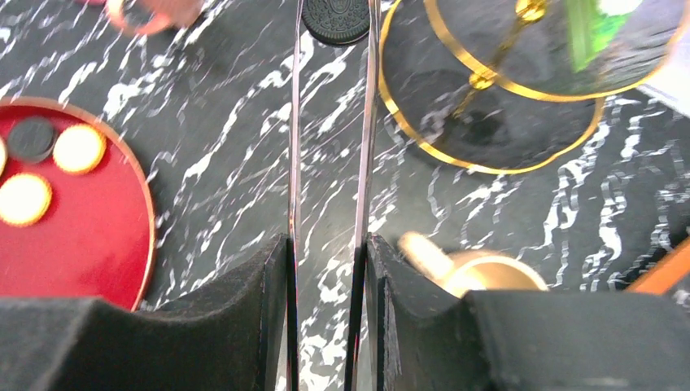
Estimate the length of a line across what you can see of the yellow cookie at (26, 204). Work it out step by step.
Actual size ~ 5.3 cm
Edges: (26, 173), (26, 226)
Size in the image = 226 - 173 = 53 px
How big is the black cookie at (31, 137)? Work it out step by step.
Actual size ~ 4.8 cm
Edges: (23, 160), (40, 117)
Size in the image = sqrt((40 - 23)**2 + (160 - 117)**2) = 46 px
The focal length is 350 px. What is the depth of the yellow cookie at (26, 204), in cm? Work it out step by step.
Depth = focal length * actual size / size in the image = 350 * 5.3 / 53 = 35.0 cm
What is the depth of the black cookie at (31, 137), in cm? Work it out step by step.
Depth = focal length * actual size / size in the image = 350 * 4.8 / 46 = 36.5 cm
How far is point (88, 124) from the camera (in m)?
0.365
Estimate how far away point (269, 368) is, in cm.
10.0
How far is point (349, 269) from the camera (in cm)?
35.4
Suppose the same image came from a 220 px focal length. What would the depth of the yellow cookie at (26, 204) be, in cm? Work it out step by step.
Depth = focal length * actual size / size in the image = 220 * 5.3 / 53 = 22.0 cm
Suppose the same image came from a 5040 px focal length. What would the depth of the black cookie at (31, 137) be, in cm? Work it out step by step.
Depth = focal length * actual size / size in the image = 5040 * 4.8 / 46 = 525.9 cm
